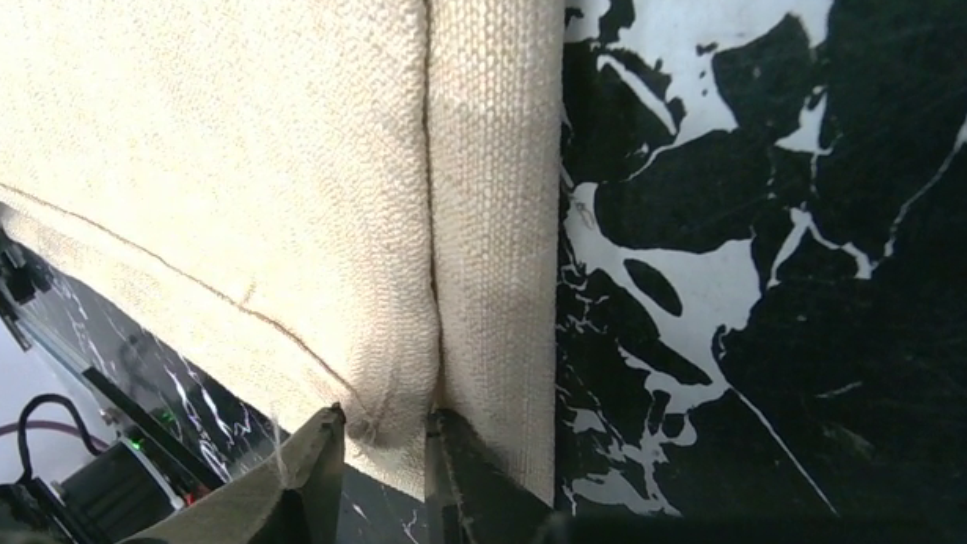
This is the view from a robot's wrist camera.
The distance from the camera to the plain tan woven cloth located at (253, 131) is twelve centimetres.
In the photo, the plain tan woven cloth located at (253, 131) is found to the left of the gripper.
